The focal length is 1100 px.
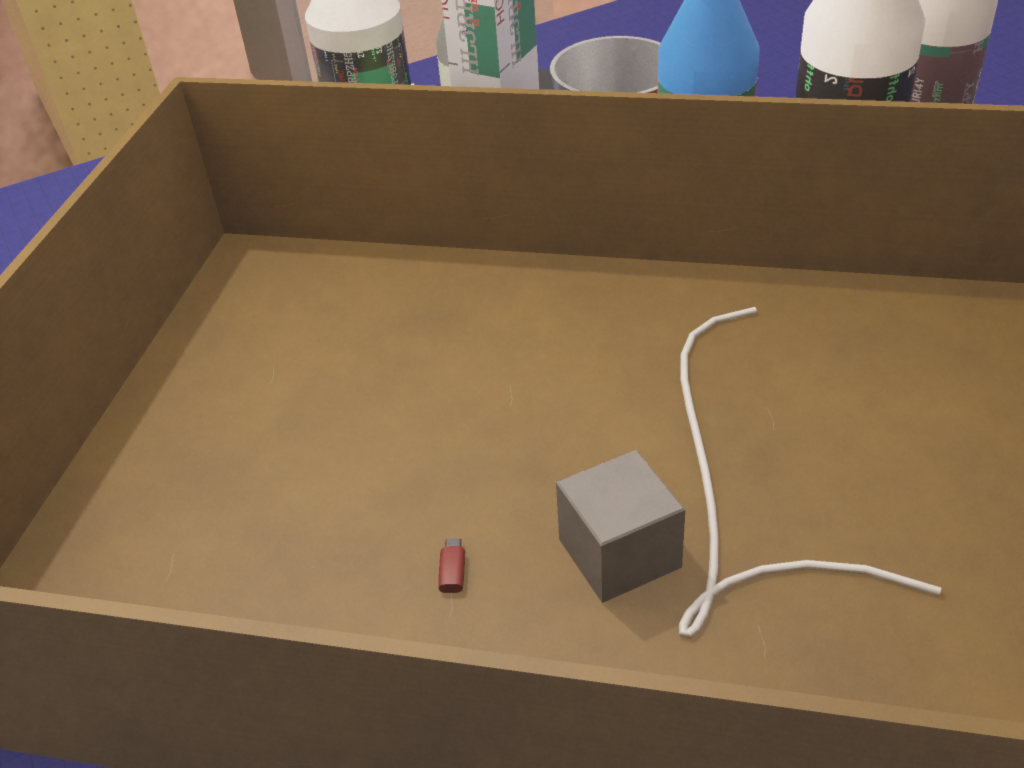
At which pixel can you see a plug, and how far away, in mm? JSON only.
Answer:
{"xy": [451, 566], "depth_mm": 539}

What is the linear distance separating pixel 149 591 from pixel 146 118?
295 millimetres

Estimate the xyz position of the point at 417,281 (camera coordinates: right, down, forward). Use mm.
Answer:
(-62, -68, 726)

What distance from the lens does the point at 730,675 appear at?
493 mm

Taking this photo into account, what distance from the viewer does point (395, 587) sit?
542 mm

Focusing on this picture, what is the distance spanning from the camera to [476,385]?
0.647 m

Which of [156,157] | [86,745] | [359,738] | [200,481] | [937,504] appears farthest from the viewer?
[156,157]

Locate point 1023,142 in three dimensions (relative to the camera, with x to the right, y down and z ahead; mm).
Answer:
(289, -136, 622)

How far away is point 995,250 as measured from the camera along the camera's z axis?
2.203ft

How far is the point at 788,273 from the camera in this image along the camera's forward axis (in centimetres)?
70.6

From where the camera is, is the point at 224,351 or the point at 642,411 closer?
the point at 642,411

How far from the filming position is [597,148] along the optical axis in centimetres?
67.8

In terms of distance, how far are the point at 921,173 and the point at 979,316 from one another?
0.308ft

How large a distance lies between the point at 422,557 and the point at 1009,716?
27.6 cm

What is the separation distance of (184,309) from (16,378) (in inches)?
6.48

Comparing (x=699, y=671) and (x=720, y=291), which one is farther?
(x=720, y=291)

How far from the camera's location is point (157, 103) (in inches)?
26.96

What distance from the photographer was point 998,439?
23.14 inches
